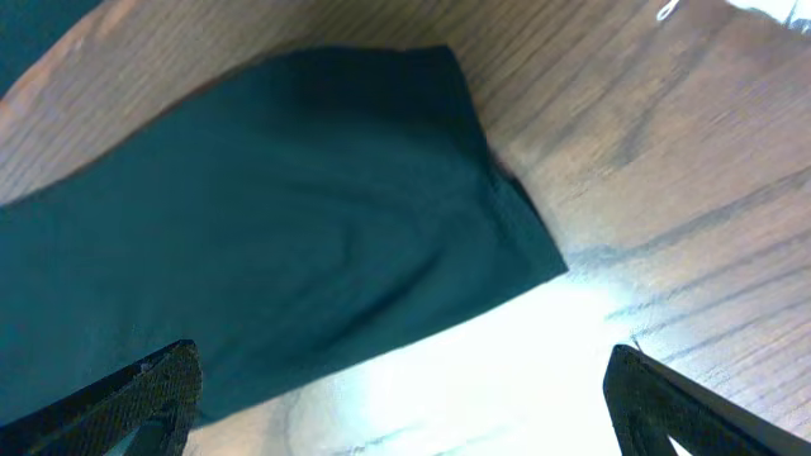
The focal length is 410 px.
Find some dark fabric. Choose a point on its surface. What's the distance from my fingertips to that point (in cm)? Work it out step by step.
Where the fingertips would meet: pixel (400, 376), depth ≈ 9.5 cm
Dark fabric: pixel (302, 226), depth ≈ 18.6 cm
Ahead = object depth - fingertip depth = 18.6 - 9.5 = 9.1 cm
Right of the fingertips ≈ -4.5 cm
Down from the fingertips ≈ -3.5 cm
Distance = √(ahead² + right² + down²) = √(9.1² + (-4.5)² + (-3.5)²) = 10.7 cm
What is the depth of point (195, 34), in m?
0.175
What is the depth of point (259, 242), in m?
0.190
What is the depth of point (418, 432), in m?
0.203
